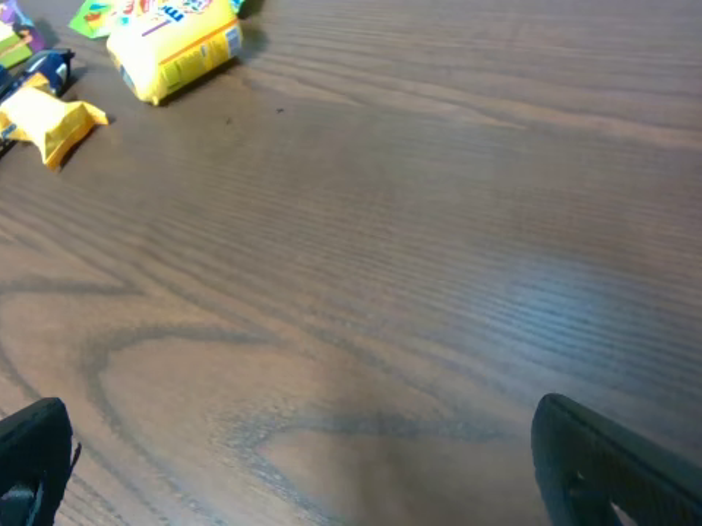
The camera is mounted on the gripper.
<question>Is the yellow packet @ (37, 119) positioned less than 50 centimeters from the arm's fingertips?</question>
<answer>yes</answer>
